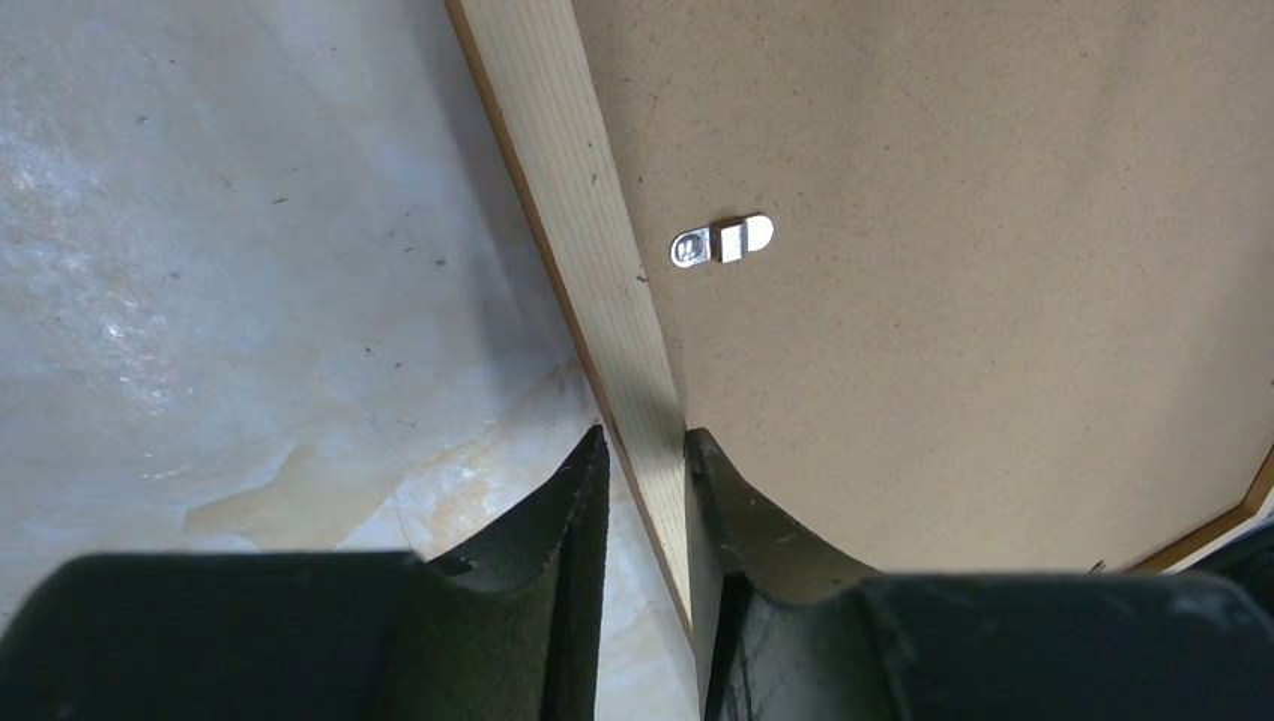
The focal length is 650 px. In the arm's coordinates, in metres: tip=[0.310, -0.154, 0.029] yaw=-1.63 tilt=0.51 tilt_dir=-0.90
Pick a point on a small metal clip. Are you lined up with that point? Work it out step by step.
Small metal clip: at (723, 241)
Where the gripper would land: (638, 430)
Offset right in the picture: about 0.022 m
Offset up in the picture: about 0.042 m
Picture right, in the arm's axes = (cos(yaw), sin(yaw)) = (cos(-1.63), sin(-1.63)) = (-0.059, -0.998)
Picture up, in the arm's axes = (-sin(yaw), cos(yaw)) = (0.998, -0.059)
Move = offset right * picture right + offset up * picture up = 0.022 * (-0.059, -0.998) + 0.042 * (0.998, -0.059) = (0.041, -0.024) m
Goal = tip + move = (0.310, -0.154) + (0.041, -0.024) = (0.351, -0.178) m
Length of the move = sqrt(0.041^2 + (-0.024)^2) = 0.048 m
Lined up (within 0.02 m)? 0.048 >= 0.02, so no
